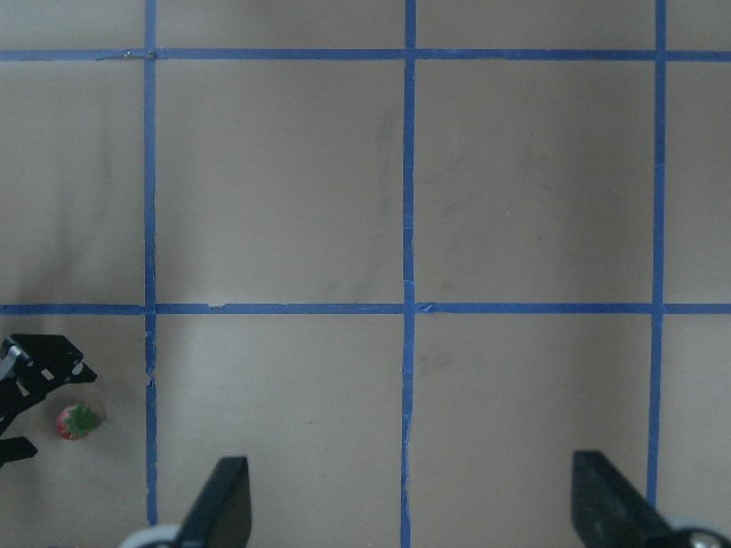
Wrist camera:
The forward distance from the fingertips along the gripper's axis to the strawberry located at (77,419) is 30.6 cm.
The off-center distance of the strawberry located at (77,419) from the gripper centerline is 27.7 cm left.
